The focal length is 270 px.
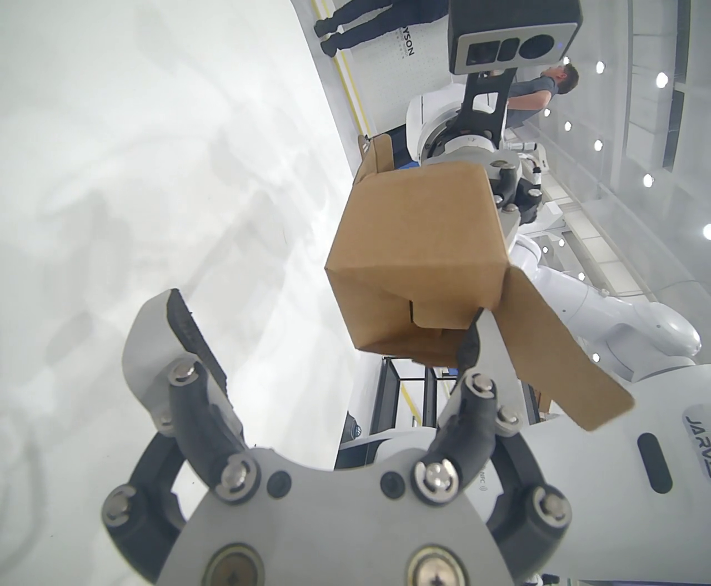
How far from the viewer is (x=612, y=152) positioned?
353.7cm

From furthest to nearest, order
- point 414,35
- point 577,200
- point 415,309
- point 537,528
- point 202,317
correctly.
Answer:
point 577,200
point 414,35
point 202,317
point 415,309
point 537,528

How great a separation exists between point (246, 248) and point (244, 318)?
0.246 feet

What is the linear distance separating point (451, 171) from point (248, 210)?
218mm

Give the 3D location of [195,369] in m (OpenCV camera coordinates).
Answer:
(-0.043, 0.021, 0.078)

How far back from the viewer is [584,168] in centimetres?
418.6

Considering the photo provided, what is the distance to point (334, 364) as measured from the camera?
1.437 feet

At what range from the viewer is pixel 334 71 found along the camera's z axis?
2299mm

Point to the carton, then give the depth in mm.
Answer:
(421,244), 119 mm

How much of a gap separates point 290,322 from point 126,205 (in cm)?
20.6

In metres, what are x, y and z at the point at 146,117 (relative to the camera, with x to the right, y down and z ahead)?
(-0.151, -0.141, 0.196)

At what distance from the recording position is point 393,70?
2343 millimetres

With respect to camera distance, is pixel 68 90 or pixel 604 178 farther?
pixel 604 178

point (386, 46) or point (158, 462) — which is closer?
point (158, 462)

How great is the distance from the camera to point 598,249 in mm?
3969

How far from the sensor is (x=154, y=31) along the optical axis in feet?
0.669

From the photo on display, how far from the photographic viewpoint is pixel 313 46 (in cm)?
198.5

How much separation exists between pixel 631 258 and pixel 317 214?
17.433 feet
